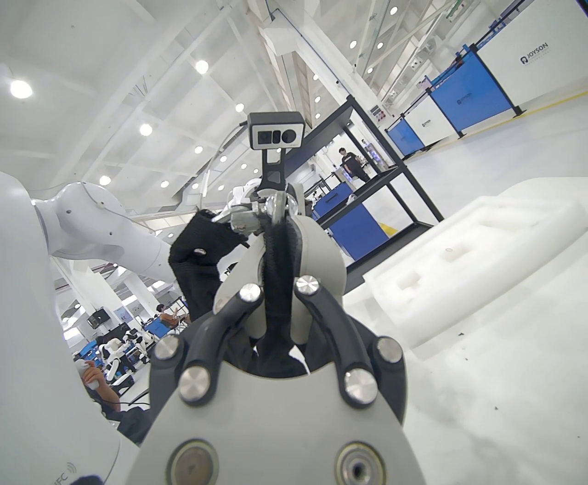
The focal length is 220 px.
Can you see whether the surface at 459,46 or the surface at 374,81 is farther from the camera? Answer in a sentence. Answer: Given the surface at 459,46 and the surface at 374,81, the farther one from the lens is the surface at 374,81.
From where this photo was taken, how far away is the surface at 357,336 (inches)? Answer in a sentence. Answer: In this image, the depth of the surface at 357,336 is roughly 2.7 inches.
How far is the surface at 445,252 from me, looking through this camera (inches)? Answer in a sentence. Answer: The camera sees the surface at 445,252 at a depth of 15.1 inches.
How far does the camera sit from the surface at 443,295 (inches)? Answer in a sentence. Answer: Relative to the camera, the surface at 443,295 sits at a depth of 11.5 inches.
